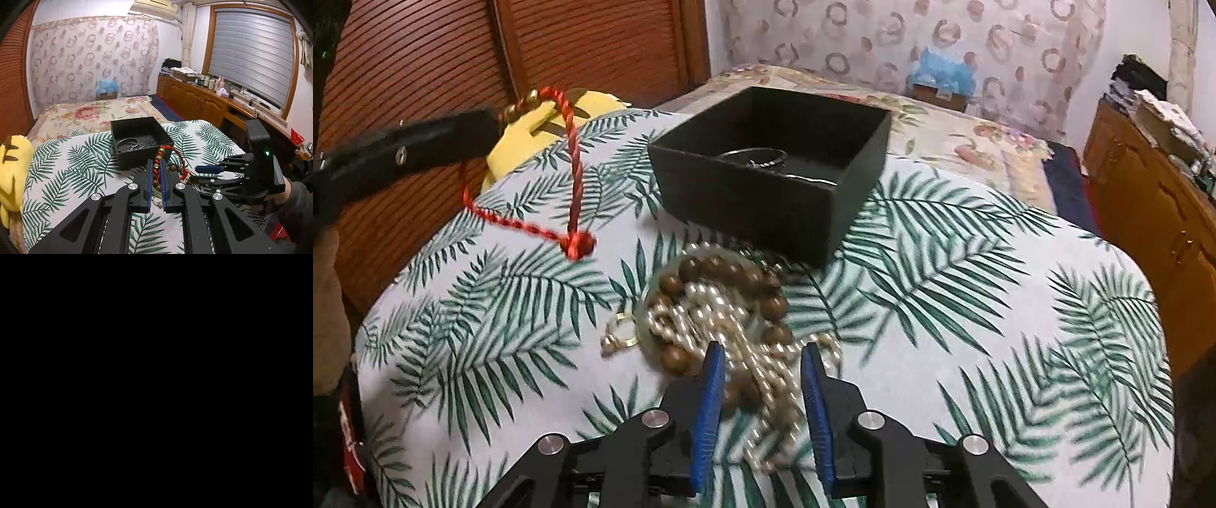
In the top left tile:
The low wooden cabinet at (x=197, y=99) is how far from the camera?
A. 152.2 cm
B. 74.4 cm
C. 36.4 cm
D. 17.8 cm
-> A. 152.2 cm
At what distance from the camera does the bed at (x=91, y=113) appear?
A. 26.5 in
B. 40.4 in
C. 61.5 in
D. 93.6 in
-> B. 40.4 in
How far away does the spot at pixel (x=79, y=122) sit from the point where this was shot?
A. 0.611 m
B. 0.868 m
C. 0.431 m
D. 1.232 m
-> B. 0.868 m
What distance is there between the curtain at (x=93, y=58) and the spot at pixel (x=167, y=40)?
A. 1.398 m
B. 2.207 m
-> A. 1.398 m
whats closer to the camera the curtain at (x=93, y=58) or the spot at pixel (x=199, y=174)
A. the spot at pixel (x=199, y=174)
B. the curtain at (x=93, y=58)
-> A. the spot at pixel (x=199, y=174)
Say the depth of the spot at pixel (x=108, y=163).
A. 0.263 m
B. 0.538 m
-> A. 0.263 m
